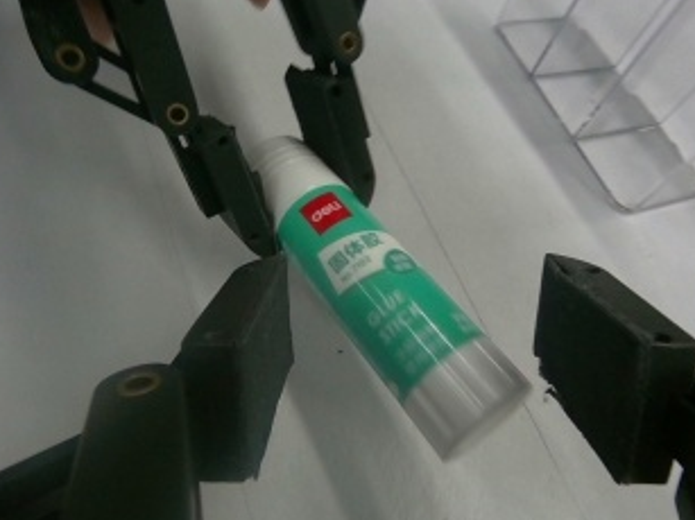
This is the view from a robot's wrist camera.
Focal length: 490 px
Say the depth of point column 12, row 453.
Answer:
13.2 cm
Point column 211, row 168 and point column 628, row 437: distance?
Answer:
10.2 cm
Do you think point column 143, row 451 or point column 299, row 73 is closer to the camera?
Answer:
point column 143, row 451
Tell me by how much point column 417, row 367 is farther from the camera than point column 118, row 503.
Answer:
5.7 cm
